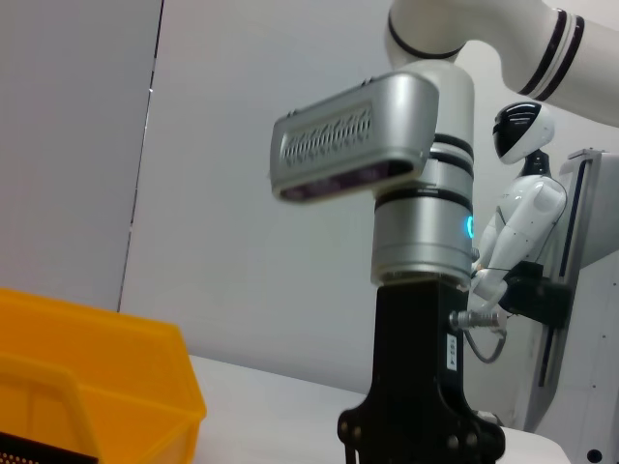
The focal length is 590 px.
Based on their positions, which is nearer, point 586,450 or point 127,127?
point 127,127

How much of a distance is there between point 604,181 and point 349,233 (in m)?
1.358

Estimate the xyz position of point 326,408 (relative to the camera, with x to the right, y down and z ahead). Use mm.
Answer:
(27, 200, 680)

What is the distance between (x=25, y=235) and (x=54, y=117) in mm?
165

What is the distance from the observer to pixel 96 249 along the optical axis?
81.9 centimetres

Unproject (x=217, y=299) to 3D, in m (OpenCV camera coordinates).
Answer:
(-0.121, 0.091, 0.828)

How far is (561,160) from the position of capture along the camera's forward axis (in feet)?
7.670

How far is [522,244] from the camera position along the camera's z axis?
5.769 ft

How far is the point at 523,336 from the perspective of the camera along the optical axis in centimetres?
236.5

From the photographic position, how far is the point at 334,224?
0.798 m

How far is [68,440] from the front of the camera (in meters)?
0.334

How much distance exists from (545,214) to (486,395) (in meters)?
0.961

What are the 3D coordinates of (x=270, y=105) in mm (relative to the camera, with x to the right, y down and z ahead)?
(-45, -176, 803)

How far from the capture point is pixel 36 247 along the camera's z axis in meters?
0.815

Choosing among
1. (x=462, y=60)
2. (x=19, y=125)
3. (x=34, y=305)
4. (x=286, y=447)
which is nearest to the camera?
(x=34, y=305)

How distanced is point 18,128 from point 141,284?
10.36 inches

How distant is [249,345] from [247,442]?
10.52 inches

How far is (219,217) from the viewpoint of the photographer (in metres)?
0.823

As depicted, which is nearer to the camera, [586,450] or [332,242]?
[332,242]

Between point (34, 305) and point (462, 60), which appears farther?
point (462, 60)

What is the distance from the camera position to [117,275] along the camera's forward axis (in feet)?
2.776

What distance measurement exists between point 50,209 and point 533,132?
1.567 metres

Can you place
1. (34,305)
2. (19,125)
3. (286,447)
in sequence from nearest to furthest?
(34,305)
(286,447)
(19,125)
